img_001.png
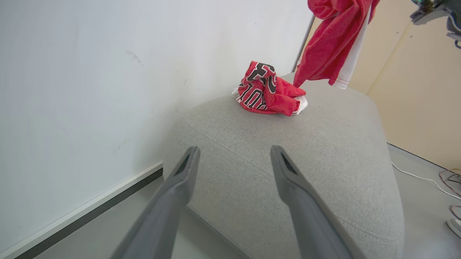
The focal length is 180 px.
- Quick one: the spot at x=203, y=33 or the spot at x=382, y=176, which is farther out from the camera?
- the spot at x=203, y=33
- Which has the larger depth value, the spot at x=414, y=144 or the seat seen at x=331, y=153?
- the spot at x=414, y=144
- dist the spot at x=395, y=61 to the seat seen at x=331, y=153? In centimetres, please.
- 135.6 cm
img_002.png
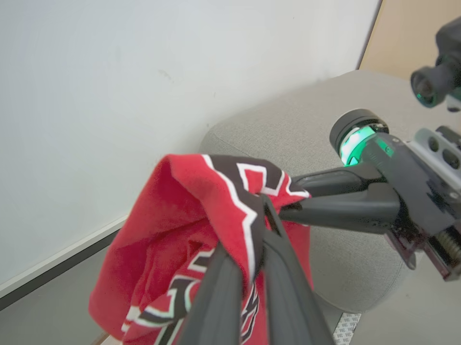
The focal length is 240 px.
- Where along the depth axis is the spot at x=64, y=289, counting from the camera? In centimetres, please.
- 60.7 cm
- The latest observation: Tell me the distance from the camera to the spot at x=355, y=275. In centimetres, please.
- 42.2 cm
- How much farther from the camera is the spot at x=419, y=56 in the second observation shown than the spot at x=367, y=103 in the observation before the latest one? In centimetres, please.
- 58.2 cm
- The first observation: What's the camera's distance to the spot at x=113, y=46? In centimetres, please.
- 35.0 cm
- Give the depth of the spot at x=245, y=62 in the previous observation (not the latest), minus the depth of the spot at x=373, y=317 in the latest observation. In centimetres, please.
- 24.9 cm
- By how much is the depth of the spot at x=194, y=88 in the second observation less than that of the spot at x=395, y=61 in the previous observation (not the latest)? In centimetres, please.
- 49.5 cm
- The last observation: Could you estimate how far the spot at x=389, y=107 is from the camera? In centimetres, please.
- 67.4 cm
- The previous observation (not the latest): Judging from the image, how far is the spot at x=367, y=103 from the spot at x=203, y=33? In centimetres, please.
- 67.6 cm
